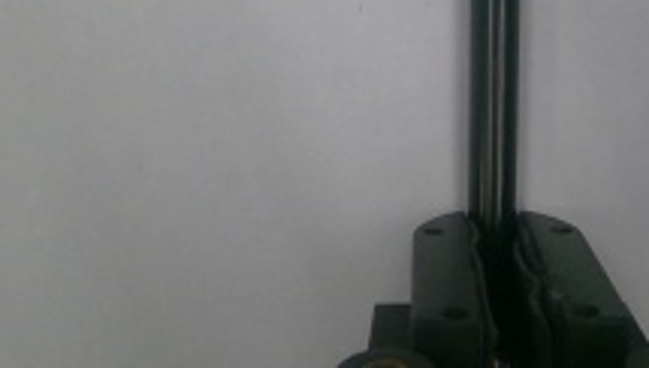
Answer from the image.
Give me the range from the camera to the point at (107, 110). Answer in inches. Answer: 4
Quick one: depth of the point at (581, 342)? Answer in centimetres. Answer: 7
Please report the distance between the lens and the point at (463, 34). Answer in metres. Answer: 0.10
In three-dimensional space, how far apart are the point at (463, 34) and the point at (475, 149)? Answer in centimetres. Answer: 2
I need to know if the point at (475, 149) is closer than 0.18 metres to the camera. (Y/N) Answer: Y
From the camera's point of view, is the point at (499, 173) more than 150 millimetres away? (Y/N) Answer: N
